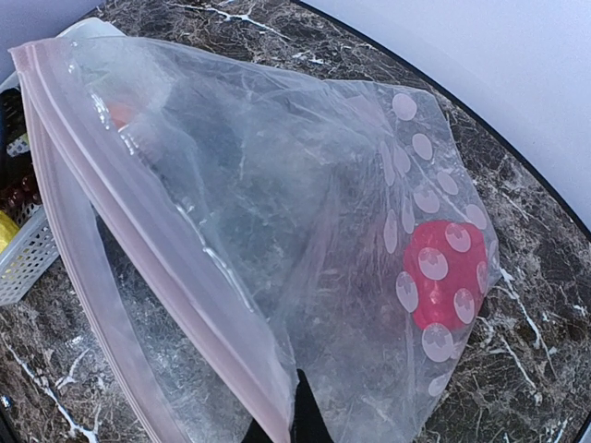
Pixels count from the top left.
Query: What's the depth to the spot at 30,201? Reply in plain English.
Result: About 30.7 centimeters from the camera.
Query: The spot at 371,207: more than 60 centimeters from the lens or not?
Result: No
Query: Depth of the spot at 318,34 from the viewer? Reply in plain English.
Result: 40.7 centimeters, roughly.
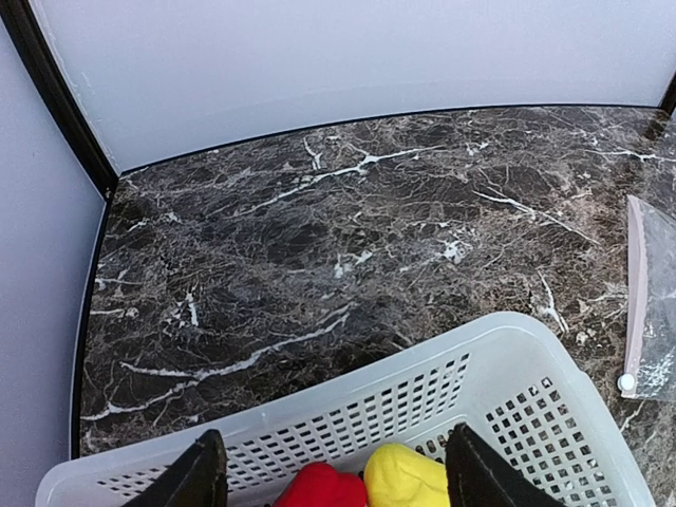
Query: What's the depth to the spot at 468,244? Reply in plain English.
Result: About 35.8 centimeters from the camera.
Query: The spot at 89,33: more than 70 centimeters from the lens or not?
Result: No
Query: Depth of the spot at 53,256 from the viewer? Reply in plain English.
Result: 34.7 centimeters, roughly.
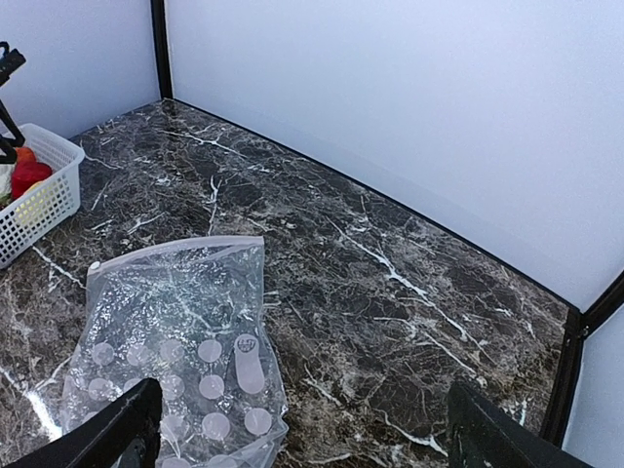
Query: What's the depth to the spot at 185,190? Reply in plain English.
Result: About 55.9 centimeters from the camera.
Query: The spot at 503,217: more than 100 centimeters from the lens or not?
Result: No
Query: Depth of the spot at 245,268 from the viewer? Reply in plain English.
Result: 43.9 centimeters, roughly.
